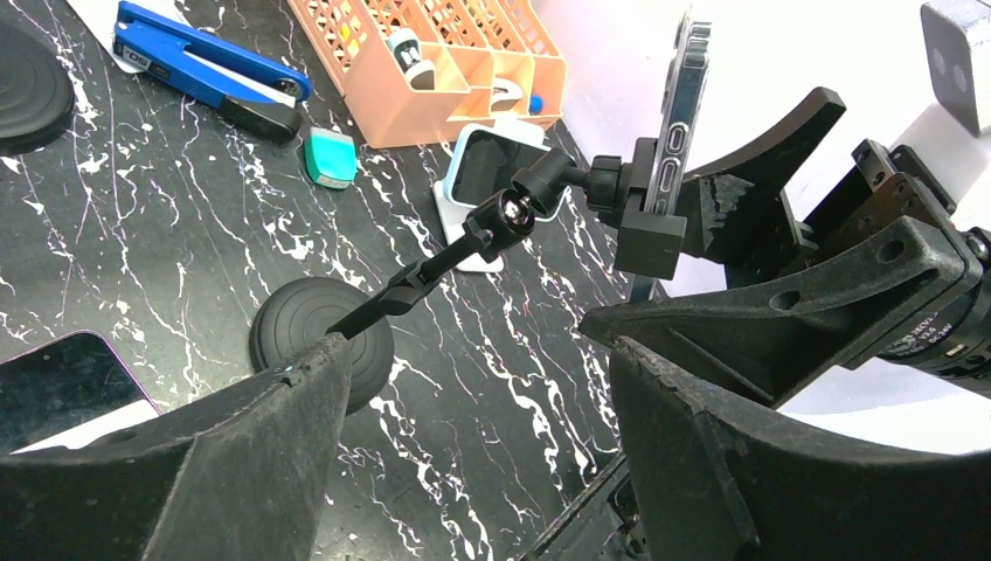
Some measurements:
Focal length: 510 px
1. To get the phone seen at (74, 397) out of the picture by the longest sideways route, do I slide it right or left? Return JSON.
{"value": "right"}
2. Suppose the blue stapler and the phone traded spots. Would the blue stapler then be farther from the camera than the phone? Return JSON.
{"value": "no"}
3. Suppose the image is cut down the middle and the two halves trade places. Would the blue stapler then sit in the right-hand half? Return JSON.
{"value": "yes"}
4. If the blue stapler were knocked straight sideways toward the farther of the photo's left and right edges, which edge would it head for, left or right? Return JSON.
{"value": "right"}
